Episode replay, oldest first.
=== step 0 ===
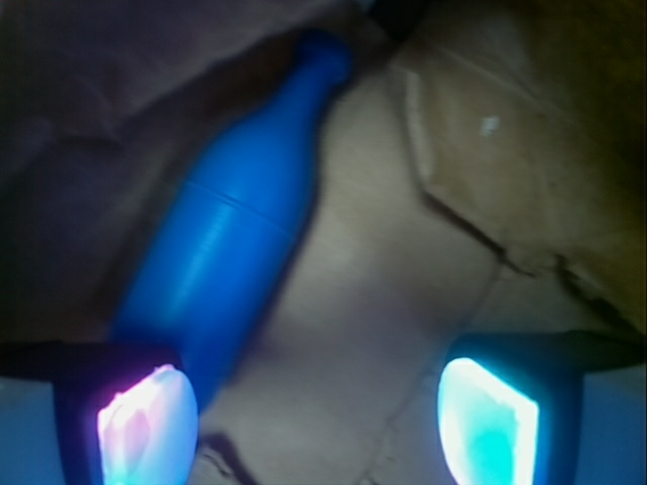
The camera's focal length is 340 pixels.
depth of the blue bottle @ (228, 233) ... 8cm
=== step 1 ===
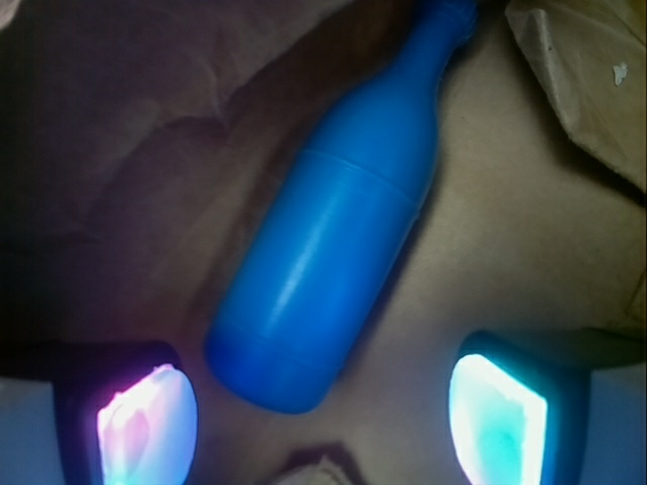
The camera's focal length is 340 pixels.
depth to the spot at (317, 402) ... 8cm
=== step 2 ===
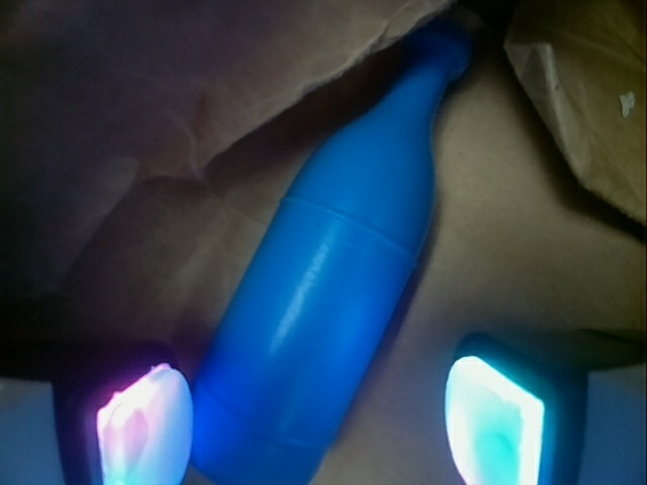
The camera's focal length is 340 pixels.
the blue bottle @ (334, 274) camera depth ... 7cm
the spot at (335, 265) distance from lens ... 7cm
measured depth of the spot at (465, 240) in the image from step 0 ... 10cm
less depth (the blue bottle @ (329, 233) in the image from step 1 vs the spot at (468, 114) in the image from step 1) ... The blue bottle @ (329, 233) in the image from step 1
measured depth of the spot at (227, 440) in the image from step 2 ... 6cm
